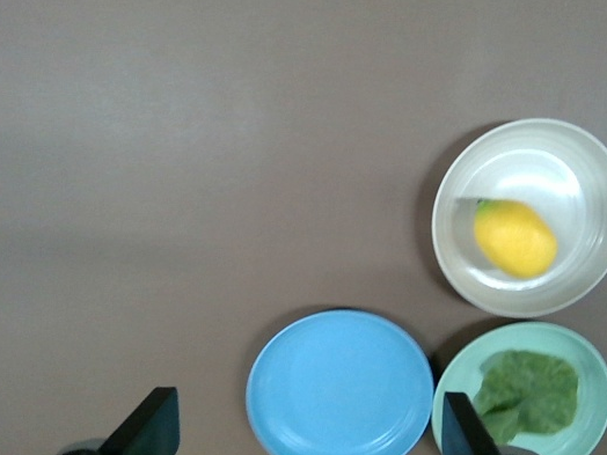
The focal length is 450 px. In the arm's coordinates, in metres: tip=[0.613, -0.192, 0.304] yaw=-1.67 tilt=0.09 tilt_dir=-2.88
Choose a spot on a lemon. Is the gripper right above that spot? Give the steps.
Lemon: pixel (514, 237)
Going straight down, the gripper lands at: (320, 253)
Offset right in the picture ≈ 0.179 m
Offset up in the picture ≈ 0.023 m
Picture right, in the arm's axes = (cos(yaw), sin(yaw)) = (cos(-1.67), sin(-1.67)) = (-0.099, -0.995)
Picture up, in the arm's axes = (-sin(yaw), cos(yaw)) = (0.995, -0.099)
Move = offset right * picture right + offset up * picture up = 0.179 * (-0.099, -0.995) + 0.023 * (0.995, -0.099) = (0.005, -0.180) m
Goal = tip + move = (0.613, -0.192) + (0.005, -0.180) = (0.618, -0.372) m
Length of the move = sqrt(0.005^2 + (-0.180)^2) = 0.180 m
Lined up (within 0.02 m)? 0.180 >= 0.02, so no
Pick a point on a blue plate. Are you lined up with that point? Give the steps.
Blue plate: pixel (339, 391)
Going straight down, the gripper lands at: (320, 253)
Offset right in the picture ≈ 0.017 m
Offset up in the picture ≈ -0.155 m
Picture right, in the arm's axes = (cos(yaw), sin(yaw)) = (cos(-1.67), sin(-1.67)) = (-0.099, -0.995)
Picture up, in the arm's axes = (-sin(yaw), cos(yaw)) = (0.995, -0.099)
Move = offset right * picture right + offset up * picture up = 0.017 * (-0.099, -0.995) + (-0.155) * (0.995, -0.099) = (-0.156, -0.002) m
Goal = tip + move = (0.613, -0.192) + (-0.156, -0.002) = (0.457, -0.194) m
Length of the move = sqrt((-0.156)^2 + (-0.002)^2) = 0.156 m
Lined up (within 0.02 m)? 0.156 >= 0.02, so no
